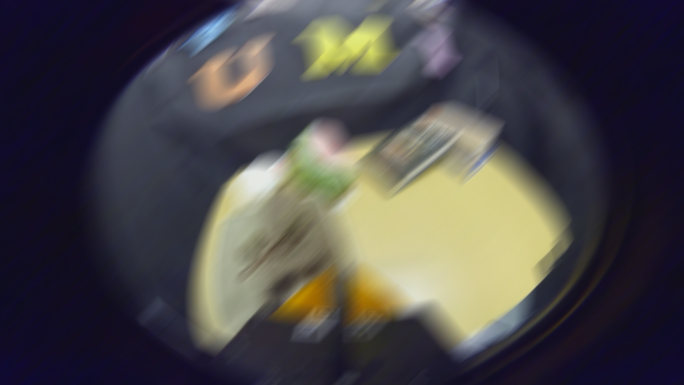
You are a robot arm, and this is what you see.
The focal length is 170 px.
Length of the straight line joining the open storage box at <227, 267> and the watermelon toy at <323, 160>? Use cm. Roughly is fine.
roughly 33 centimeters

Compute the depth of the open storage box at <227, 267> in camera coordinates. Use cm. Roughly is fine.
Close to 20 centimeters.

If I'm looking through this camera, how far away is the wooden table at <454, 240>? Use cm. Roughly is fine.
I'd estimate 31 centimeters.

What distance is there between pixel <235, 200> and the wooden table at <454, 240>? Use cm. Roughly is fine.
They're about 69 centimeters apart.

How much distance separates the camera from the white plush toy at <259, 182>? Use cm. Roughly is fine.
Around 40 centimeters.

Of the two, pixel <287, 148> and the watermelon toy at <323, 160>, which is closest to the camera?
The watermelon toy at <323, 160> is the nearer one.

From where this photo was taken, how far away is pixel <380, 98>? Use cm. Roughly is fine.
The camera is 61 centimeters from pixel <380, 98>.

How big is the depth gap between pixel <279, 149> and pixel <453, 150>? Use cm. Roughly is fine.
Around 20 centimeters, I think.

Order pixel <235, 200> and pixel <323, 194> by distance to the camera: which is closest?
pixel <323, 194>

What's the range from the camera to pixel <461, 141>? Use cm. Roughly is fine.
Maybe 44 centimeters.

